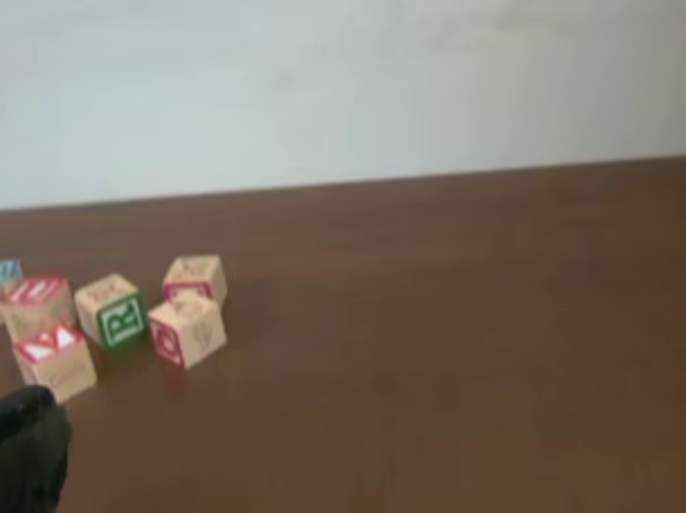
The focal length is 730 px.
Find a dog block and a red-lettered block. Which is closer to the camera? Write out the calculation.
Dog block: at (52, 354), depth ~ 39.9 cm
Red-lettered block: at (39, 309), depth ~ 44.6 cm
Depths: 39.9 < 44.6
Closer to the camera: dog block
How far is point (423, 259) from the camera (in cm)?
52.3
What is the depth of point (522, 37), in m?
0.610
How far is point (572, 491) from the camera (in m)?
0.328
